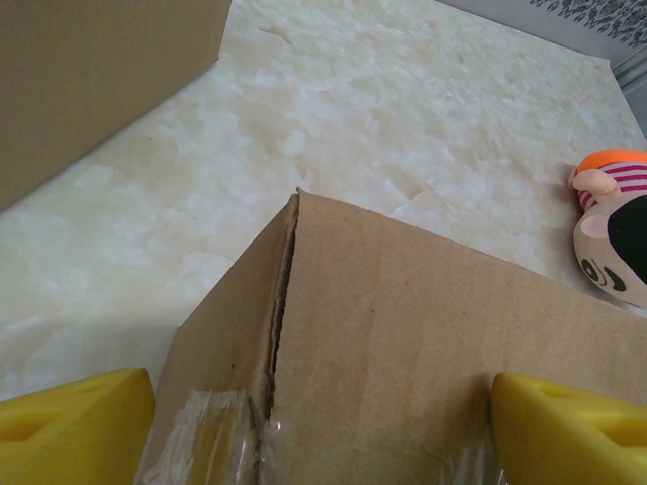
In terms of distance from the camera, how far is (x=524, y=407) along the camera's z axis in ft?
0.26

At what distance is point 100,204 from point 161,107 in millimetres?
73

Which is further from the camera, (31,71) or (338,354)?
(31,71)

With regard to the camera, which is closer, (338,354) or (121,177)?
(338,354)

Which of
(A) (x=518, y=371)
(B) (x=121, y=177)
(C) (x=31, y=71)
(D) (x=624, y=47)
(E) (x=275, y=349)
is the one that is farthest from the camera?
(D) (x=624, y=47)

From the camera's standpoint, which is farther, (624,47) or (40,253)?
(624,47)

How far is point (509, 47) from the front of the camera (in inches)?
17.99

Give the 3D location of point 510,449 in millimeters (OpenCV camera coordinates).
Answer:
(42, 44, 85)

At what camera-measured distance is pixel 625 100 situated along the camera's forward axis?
0.56 meters

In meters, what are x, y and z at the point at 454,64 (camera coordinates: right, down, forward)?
(0.137, -0.182, 0.394)

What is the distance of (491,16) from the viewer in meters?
0.47

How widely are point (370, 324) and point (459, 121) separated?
0.33 metres

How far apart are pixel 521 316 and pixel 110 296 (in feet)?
0.59

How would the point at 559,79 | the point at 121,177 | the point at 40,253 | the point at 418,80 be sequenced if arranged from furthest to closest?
the point at 559,79 > the point at 418,80 > the point at 121,177 > the point at 40,253

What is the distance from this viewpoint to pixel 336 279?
0.09 m

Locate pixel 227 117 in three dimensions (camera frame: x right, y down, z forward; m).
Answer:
(-0.058, -0.083, 0.257)

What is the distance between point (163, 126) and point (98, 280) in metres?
0.10

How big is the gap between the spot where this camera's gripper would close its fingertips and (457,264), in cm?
4.6

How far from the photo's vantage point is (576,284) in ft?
1.20

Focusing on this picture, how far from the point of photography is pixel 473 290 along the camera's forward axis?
10.0cm

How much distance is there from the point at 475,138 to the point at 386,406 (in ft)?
1.12

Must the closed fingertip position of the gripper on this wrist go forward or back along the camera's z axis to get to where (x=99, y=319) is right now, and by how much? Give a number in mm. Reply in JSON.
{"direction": "forward", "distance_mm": 95}

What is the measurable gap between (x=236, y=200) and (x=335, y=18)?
7.98 inches

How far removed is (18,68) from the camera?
0.14 metres

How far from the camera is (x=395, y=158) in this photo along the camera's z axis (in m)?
0.31

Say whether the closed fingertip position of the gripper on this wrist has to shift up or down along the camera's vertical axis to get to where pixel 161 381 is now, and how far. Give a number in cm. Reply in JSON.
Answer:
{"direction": "down", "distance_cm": 2.9}

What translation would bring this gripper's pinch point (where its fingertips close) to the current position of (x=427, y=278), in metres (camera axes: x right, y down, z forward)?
(0.026, -0.026, 0.002)
